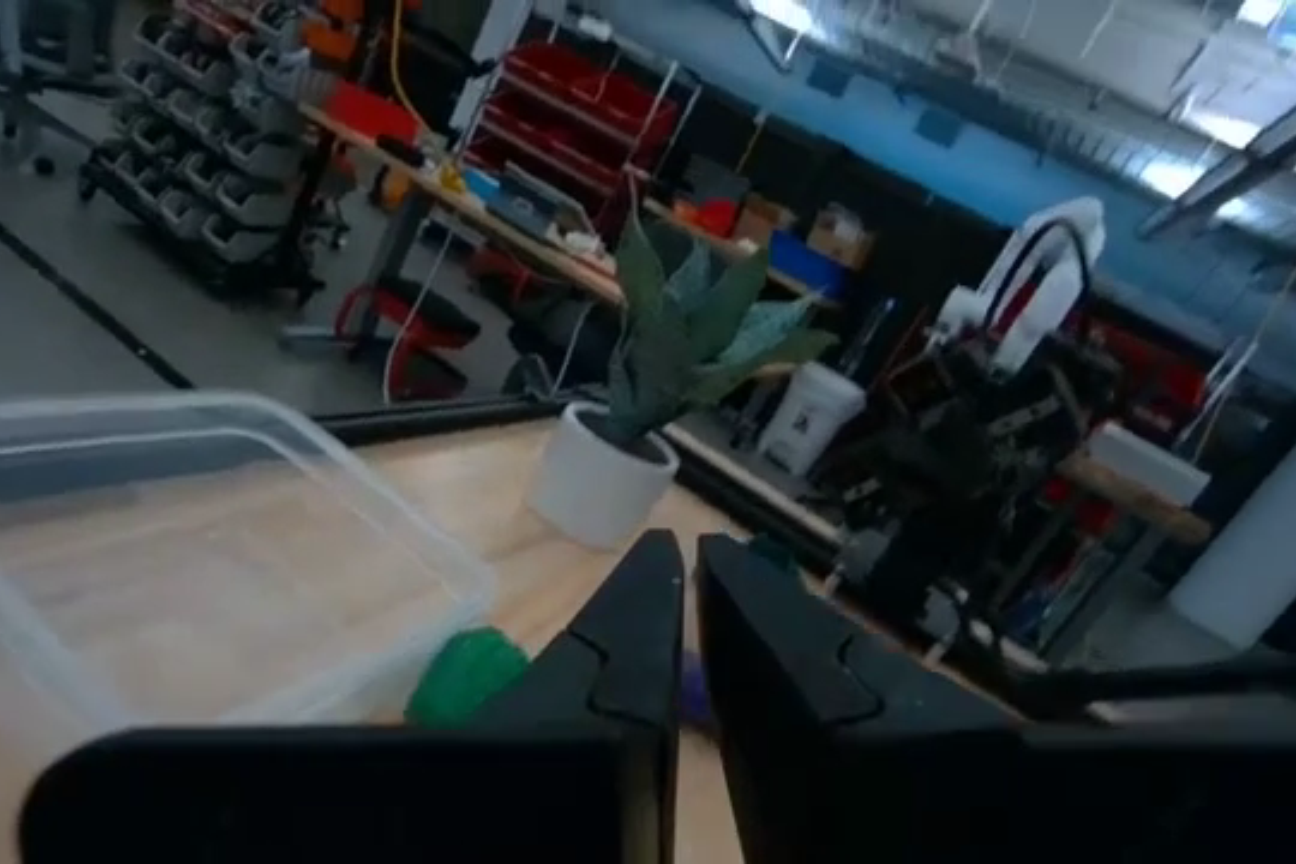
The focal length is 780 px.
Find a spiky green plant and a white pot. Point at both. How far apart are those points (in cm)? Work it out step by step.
Spiky green plant: pixel (706, 334), depth: about 55.2 cm
White pot: pixel (596, 493), depth: about 56.2 cm
Difference in the image plane: about 13.8 cm
Depth difference = 56.2 - 55.2 = 1.0 cm
Total distance = sqrt(difference in the image plane^2 + depth difference^2) = sqrt(13.8^2 + 1.0^2) = 13.8 cm
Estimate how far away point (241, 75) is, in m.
2.798
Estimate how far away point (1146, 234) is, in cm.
432.8
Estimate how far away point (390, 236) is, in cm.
321.0
